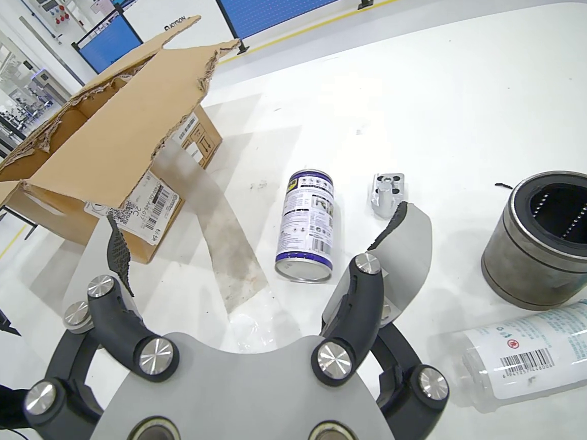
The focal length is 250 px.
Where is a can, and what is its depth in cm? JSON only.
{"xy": [309, 224], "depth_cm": 19.7}
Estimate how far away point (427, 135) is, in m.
0.243
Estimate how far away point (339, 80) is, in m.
0.377
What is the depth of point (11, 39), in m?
3.541
